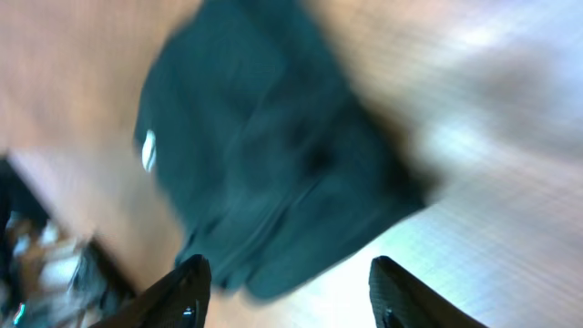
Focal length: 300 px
axial distance tip to the black garment near 282,176 = 88 mm
fingertip-to-black garment near 282,176 lateral offset = 4 mm to the left
